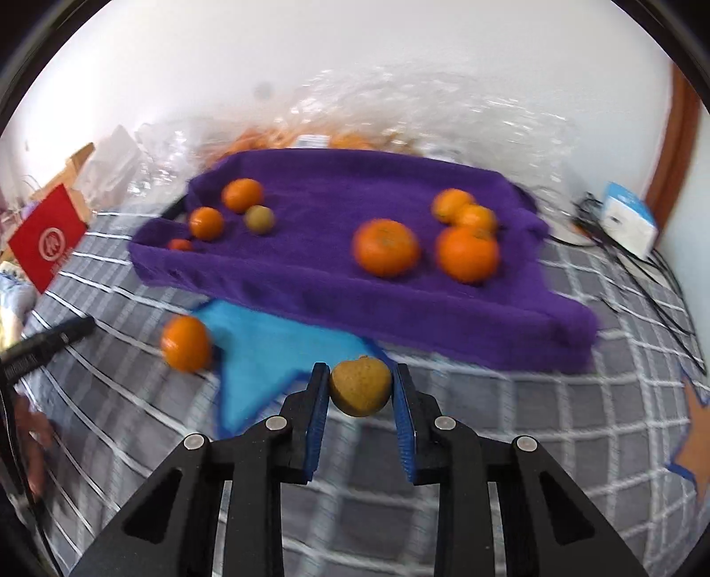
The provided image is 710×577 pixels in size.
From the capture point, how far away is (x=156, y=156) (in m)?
0.289

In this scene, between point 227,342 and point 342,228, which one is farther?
point 342,228

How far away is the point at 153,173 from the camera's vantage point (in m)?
0.285

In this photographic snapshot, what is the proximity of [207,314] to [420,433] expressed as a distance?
0.536 feet

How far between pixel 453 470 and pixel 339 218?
8.61 inches

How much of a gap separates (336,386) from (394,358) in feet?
0.180

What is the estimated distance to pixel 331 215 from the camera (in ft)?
0.786

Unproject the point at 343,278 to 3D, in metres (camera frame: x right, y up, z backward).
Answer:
(-0.009, 0.012, -0.142)

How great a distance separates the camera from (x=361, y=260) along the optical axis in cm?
17.9

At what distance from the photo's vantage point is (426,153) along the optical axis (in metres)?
0.284

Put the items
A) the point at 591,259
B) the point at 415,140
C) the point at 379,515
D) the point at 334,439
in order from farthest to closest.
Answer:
the point at 415,140 → the point at 591,259 → the point at 334,439 → the point at 379,515

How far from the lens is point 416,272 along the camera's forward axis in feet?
0.621

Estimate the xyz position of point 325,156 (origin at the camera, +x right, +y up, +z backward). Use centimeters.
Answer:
(-4.0, 16.8, -28.2)

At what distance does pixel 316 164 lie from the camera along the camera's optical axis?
28.6 centimetres

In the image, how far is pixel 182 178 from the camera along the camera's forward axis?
11.25 inches

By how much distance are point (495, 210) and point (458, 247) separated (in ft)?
0.353

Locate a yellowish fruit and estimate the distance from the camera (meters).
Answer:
[360,386], 0.103 meters

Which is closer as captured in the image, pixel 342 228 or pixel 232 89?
pixel 342 228
